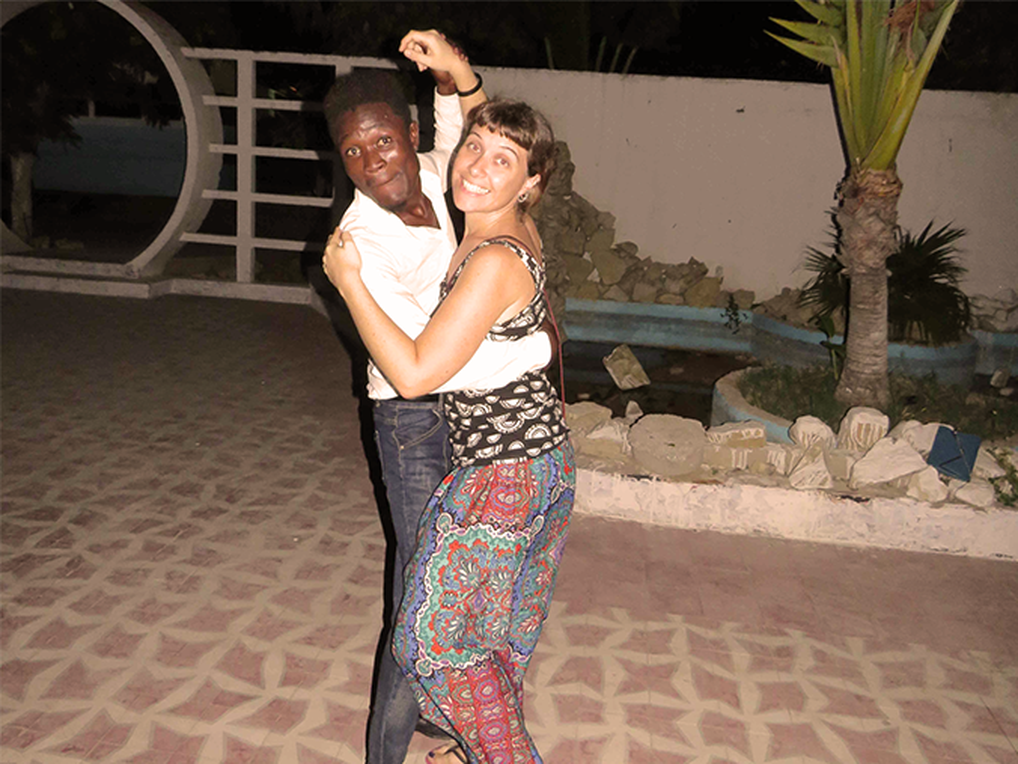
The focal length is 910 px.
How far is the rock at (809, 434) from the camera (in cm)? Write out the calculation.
Edges: (789, 434), (834, 434)
Actual span ≈ 21.9 cm
Span in pixels = 834 − 789 = 45 px
Distance = focal length × actual span / span in pixels = 910 × 21.9 / 45 = 442.9 cm
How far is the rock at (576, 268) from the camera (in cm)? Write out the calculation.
Edges: (577, 256), (577, 286)
Actual span ≈ 28.4 cm
Span in pixels = 286 − 256 = 30 px
Distance = focal length × actual span / span in pixels = 910 × 28.4 / 30 = 861.5 cm
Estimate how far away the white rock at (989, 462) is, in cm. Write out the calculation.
Edges: (971, 472), (1006, 472)
Actual span ≈ 15.8 cm
Span in pixels = 1006 − 971 = 35 px
Distance = focal length × actual span / span in pixels = 910 × 15.8 / 35 = 410.8 cm
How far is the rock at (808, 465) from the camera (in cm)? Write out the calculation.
Edges: (788, 478), (832, 478)
Actual span ≈ 20.0 cm
Span in pixels = 832 − 788 = 44 px
Distance = focal length × actual span / span in pixels = 910 × 20.0 / 44 = 413.6 cm
